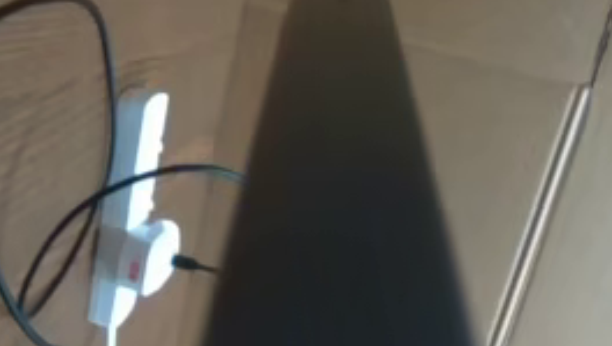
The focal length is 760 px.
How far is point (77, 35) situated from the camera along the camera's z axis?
471 millimetres

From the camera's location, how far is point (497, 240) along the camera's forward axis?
98.1cm

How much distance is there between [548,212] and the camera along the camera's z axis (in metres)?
0.964

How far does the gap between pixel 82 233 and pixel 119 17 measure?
0.532 feet

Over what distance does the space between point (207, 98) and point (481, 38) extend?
34.0cm

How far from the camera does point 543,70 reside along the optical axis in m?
0.922

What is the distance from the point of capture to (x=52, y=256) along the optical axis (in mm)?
514

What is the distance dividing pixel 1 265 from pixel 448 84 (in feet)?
2.085

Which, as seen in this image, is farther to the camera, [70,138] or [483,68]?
[483,68]

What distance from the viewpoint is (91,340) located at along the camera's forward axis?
2.127ft

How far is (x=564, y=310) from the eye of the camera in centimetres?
99.2

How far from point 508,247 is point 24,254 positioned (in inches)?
26.62

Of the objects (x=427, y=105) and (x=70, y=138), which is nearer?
(x=70, y=138)

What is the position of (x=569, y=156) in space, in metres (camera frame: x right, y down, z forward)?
(0.326, -0.020, 0.943)

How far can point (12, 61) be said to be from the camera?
0.395m

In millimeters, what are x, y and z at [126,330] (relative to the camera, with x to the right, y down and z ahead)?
(-184, 161, 763)

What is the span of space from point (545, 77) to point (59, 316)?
0.641 m

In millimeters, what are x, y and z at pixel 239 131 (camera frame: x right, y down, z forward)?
(-86, -54, 980)

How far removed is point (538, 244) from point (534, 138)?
0.141m

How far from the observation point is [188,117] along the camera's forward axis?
0.803 meters
